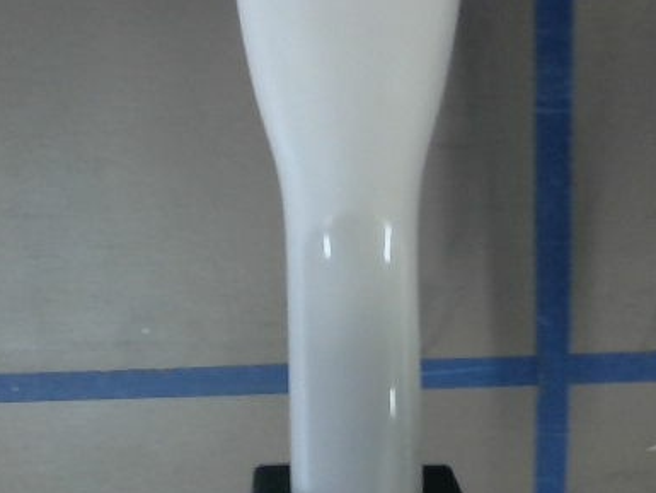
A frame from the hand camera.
<question>What's the distance to pixel (442, 384) from the camera position? Round it. Say it as you would aloud.</question>
<answer>twenty-four centimetres</answer>
<question>how far is pixel (452, 306) from pixel (264, 401) in real life
Round it. Say it as you would aloud.</question>
<answer>six centimetres</answer>
<question>Report the point-to-point distance between pixel (70, 429) and pixel (546, 340). Round it. Say it as you would aloud.</question>
<answer>fifteen centimetres</answer>
<question>Estimate how far pixel (109, 371) lies from pixel (442, 384) in the physical scene. Round it. Say it as you would aloud.</question>
<answer>ten centimetres</answer>
<question>depth from camera for pixel (452, 306)
Round it. Say it as you would aloud.</question>
<answer>twenty-three centimetres</answer>
<question>How far does the camera sit from pixel (9, 249)? Round it. Say it as you would aloud.</question>
<answer>twenty-three centimetres</answer>
